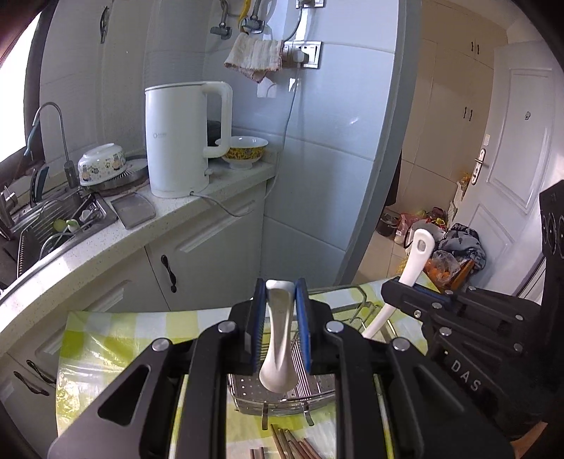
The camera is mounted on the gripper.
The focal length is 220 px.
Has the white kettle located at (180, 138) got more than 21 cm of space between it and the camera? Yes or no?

Yes

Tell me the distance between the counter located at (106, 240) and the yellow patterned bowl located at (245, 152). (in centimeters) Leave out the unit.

39.7

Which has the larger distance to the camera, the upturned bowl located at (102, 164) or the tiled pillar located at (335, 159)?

tiled pillar

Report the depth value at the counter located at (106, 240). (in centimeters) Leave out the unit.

30.3

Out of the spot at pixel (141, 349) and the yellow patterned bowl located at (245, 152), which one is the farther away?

yellow patterned bowl located at (245, 152)

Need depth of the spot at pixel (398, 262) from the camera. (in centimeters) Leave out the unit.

165.6

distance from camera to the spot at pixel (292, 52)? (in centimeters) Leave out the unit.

45.7

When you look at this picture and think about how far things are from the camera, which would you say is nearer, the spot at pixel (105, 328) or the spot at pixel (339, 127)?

spot at pixel (105, 328)

